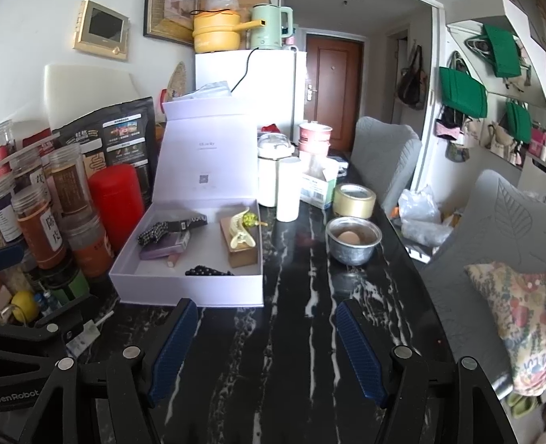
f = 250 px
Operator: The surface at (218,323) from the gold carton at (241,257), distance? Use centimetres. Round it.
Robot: It's about 12 cm.
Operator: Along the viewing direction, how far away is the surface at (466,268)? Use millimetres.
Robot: 362 mm or so.
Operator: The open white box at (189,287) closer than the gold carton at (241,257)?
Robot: yes
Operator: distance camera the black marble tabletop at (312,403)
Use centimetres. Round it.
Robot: Its depth is about 21 cm.
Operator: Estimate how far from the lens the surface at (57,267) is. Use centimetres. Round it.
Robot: Close to 25 cm.
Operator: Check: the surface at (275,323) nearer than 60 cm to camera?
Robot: yes
